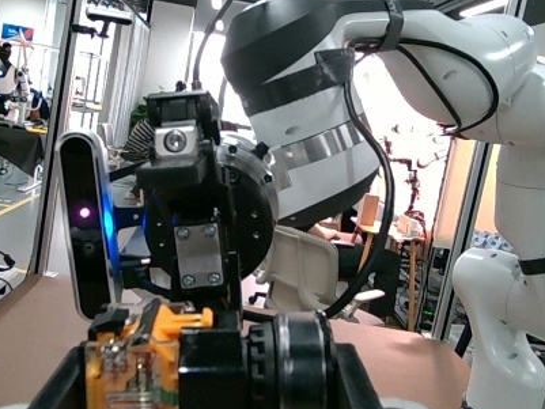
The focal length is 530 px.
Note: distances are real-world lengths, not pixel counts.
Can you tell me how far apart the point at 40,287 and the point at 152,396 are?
140.1 centimetres

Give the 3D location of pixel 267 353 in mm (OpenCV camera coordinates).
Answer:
(-2, 40, 143)

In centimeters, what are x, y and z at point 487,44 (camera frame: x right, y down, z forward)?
(23.2, -17.4, 56.8)

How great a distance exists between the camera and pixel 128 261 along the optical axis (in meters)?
0.318

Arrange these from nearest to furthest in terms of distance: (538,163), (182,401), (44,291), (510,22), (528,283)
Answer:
(182,401), (510,22), (538,163), (528,283), (44,291)

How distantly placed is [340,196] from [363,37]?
164 millimetres

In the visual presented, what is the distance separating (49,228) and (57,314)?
30.3 centimetres

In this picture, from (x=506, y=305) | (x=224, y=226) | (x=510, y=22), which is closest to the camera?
(x=224, y=226)

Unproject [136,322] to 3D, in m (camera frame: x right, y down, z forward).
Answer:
(-0.037, 0.032, 0.143)

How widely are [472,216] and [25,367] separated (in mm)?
1211

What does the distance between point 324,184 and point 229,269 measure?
0.449 ft

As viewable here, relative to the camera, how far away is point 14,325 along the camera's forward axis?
3.821 ft

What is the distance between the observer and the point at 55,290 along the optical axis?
1405mm

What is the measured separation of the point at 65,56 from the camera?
4.466 ft

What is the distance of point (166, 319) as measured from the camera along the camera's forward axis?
0.145 metres

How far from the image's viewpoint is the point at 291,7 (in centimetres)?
41.9

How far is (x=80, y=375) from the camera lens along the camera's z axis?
0.460 ft

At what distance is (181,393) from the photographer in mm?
133

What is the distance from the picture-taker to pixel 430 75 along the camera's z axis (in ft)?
1.871

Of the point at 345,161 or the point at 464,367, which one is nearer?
the point at 345,161

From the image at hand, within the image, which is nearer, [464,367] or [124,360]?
[124,360]

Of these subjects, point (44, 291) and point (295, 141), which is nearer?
point (295, 141)

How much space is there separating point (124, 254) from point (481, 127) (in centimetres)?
49.5
